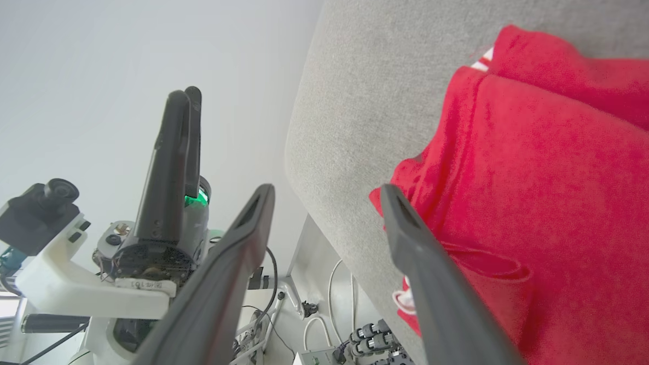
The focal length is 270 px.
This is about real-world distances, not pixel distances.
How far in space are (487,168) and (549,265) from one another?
0.055 meters

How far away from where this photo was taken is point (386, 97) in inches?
9.01

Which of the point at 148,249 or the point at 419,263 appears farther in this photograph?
the point at 148,249

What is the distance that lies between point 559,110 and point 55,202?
29.9cm

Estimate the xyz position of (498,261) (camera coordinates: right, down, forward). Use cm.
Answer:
(9.2, 4.1, 13.9)

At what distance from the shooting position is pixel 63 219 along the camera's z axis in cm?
17.6

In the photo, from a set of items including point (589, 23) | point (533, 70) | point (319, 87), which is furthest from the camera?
point (319, 87)

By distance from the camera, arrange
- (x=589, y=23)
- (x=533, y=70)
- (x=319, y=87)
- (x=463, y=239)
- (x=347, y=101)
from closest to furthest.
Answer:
(x=589, y=23)
(x=533, y=70)
(x=463, y=239)
(x=347, y=101)
(x=319, y=87)

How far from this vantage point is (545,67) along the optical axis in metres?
0.125

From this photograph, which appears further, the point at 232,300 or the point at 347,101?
the point at 347,101

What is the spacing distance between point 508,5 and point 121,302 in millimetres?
279

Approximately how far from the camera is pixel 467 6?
0.545 ft

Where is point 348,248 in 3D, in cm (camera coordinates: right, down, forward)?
(2.4, 6.5, 26.5)

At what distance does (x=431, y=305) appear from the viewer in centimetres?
6.5

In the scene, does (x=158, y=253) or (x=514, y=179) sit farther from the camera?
(x=158, y=253)

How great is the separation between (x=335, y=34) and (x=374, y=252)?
0.274 meters

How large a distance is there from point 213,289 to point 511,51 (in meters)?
0.177

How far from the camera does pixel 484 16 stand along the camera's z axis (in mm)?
155

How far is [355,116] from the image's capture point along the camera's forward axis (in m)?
0.270

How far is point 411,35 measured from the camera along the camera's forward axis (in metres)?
0.210

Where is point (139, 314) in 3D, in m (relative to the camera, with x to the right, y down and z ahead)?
(-0.112, 0.080, 0.158)

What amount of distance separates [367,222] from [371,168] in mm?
49

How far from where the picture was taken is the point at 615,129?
103 millimetres
